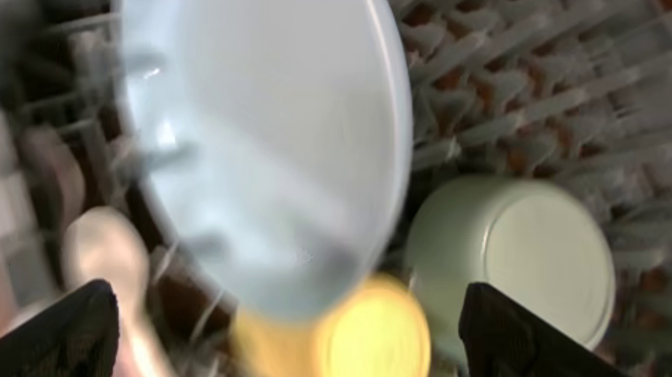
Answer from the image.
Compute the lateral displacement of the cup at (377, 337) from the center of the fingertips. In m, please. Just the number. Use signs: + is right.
0.036
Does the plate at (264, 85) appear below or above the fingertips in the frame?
above
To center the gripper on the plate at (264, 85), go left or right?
left
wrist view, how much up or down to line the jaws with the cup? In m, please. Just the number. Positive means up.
-0.089
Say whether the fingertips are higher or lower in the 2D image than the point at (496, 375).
higher
